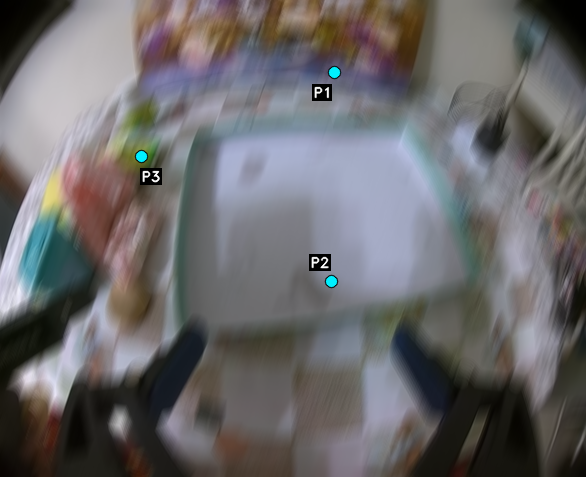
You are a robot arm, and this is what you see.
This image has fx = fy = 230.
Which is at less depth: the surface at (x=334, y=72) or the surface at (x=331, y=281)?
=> The surface at (x=331, y=281)
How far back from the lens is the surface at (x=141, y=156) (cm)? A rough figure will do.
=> 23 centimetres
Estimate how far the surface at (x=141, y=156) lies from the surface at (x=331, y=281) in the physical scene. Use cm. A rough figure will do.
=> 29 centimetres
